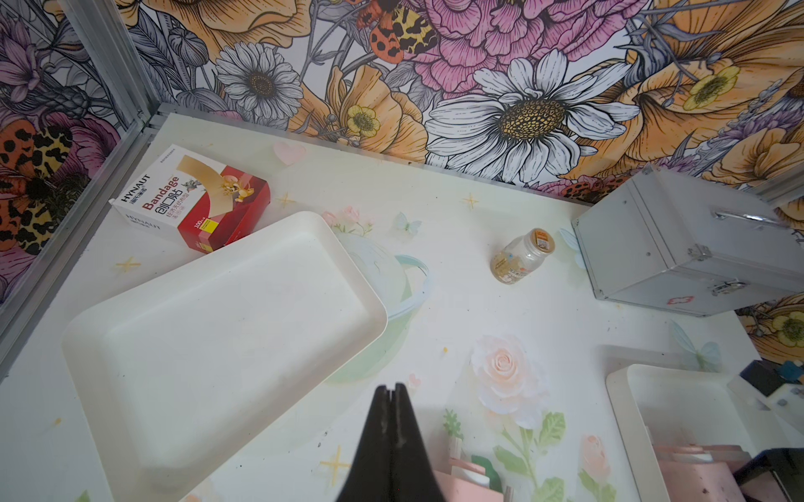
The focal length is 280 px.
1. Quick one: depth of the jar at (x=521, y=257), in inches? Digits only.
16.2
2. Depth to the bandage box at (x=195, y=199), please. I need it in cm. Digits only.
34.5
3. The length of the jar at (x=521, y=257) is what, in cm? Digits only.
10.3
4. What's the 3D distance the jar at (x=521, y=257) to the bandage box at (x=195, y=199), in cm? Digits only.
44.1
